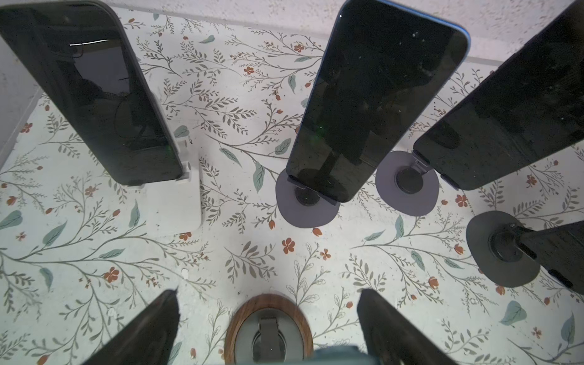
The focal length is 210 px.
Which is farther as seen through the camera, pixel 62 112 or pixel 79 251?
pixel 79 251

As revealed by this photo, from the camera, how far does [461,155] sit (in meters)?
0.218

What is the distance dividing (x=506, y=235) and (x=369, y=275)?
0.170m

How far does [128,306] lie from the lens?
0.217m

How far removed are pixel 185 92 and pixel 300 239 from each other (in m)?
0.258

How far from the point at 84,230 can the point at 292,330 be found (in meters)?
0.267

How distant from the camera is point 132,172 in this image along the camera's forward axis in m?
0.202

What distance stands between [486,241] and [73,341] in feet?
1.553

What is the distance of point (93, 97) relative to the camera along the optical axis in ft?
0.489

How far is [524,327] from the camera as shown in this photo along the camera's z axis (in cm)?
24.9

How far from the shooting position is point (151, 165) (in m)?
0.202

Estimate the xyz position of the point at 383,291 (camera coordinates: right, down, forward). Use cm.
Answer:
(10.0, 11.4, 24.6)

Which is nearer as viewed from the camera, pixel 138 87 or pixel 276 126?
pixel 138 87

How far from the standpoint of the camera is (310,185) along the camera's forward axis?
21.4 cm

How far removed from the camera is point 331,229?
0.260 meters

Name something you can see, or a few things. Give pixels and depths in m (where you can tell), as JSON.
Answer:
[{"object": "white stand", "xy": [180, 205], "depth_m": 0.243}, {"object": "phone", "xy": [329, 361]}]

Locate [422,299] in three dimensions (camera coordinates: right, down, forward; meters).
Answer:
(0.143, 0.121, 0.247)

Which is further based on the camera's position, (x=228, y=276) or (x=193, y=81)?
(x=193, y=81)
